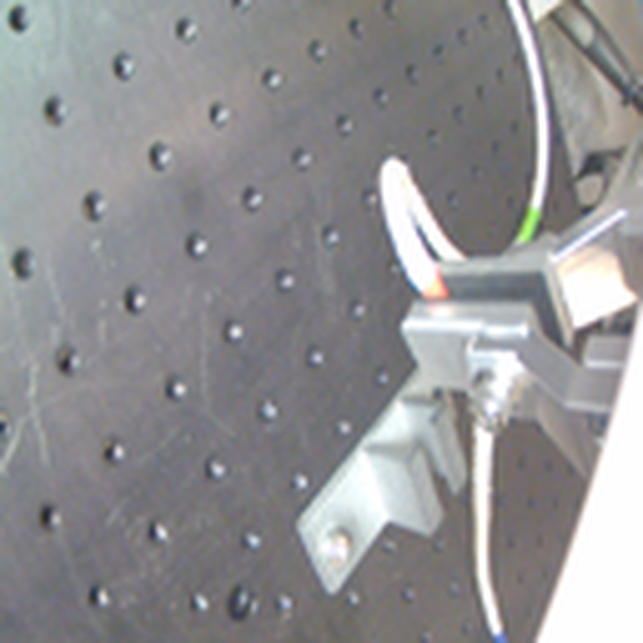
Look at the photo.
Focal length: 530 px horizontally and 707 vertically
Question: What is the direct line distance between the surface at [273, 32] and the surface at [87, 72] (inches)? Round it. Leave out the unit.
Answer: 3

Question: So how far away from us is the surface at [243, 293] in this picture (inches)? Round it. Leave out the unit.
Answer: 7

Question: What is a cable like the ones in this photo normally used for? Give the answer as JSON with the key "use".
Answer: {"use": "carrying electrical power or signals"}

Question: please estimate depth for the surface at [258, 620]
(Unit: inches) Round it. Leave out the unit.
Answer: 7

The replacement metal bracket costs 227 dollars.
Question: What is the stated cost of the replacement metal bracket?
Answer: 227 dollars

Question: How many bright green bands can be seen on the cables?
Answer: There is one bright green band.

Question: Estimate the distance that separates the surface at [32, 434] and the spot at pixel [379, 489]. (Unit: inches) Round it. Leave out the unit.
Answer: 5

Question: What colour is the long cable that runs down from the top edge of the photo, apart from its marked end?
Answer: White

